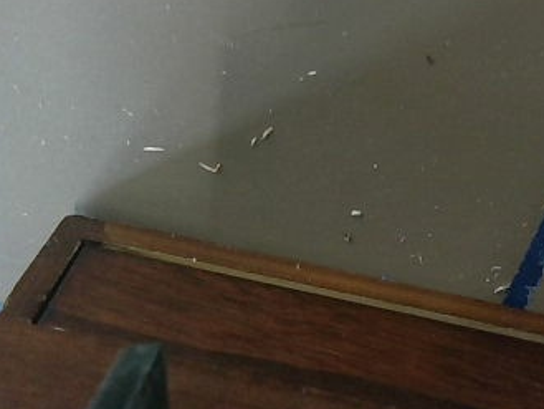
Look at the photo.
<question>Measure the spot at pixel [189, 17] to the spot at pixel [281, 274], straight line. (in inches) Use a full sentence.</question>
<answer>The distance separating the spot at pixel [189, 17] and the spot at pixel [281, 274] is roughly 4.2 in.</answer>
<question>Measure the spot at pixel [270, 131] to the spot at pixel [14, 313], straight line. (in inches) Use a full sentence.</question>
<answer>The distance separating the spot at pixel [270, 131] and the spot at pixel [14, 313] is roughly 4.3 in.</answer>
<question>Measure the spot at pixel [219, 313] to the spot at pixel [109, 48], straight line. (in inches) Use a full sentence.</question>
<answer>The distance separating the spot at pixel [219, 313] and the spot at pixel [109, 48] is roughly 4.0 in.</answer>
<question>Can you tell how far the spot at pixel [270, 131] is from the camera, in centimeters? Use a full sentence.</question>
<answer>From where the picture was taken, the spot at pixel [270, 131] is about 27.8 cm away.</answer>
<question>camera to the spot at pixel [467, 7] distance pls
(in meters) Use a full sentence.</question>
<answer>The spot at pixel [467, 7] lies at roughly 0.233 m from the camera.</answer>
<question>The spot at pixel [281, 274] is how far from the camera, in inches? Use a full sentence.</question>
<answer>The spot at pixel [281, 274] lies at roughly 12.1 in from the camera.</answer>
